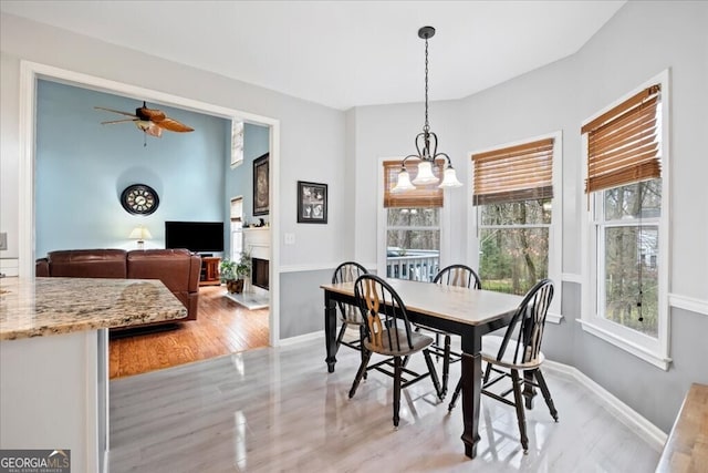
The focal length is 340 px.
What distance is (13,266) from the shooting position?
7.73 ft

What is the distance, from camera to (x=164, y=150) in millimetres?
7750

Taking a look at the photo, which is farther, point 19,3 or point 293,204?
point 293,204

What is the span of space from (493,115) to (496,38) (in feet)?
3.11

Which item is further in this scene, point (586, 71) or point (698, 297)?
point (586, 71)

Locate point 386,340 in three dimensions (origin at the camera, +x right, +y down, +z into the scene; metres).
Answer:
(0.22, 0.71, 2.31)

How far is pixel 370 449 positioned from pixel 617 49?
121 inches

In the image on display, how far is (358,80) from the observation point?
11.1 ft

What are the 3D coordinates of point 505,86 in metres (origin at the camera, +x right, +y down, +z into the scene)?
(1.51, -1.49, 3.38)

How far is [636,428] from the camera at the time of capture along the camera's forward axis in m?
2.07

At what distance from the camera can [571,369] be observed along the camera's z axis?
2850mm

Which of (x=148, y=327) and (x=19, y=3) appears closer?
(x=19, y=3)

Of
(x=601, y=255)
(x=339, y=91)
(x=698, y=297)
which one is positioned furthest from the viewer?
(x=339, y=91)

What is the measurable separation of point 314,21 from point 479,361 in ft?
8.30

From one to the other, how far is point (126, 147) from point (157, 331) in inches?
201

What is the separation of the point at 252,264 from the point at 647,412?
19.5 feet

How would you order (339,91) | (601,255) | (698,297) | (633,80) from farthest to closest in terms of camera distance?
(339,91) → (601,255) → (633,80) → (698,297)

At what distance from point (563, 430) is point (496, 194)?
213 centimetres

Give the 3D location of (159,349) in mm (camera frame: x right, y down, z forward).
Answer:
(-2033, 1181, 3545)

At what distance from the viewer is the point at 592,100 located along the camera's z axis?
262 cm

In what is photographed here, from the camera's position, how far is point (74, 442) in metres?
1.03

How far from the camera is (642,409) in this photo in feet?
6.86

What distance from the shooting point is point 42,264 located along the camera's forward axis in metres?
3.43
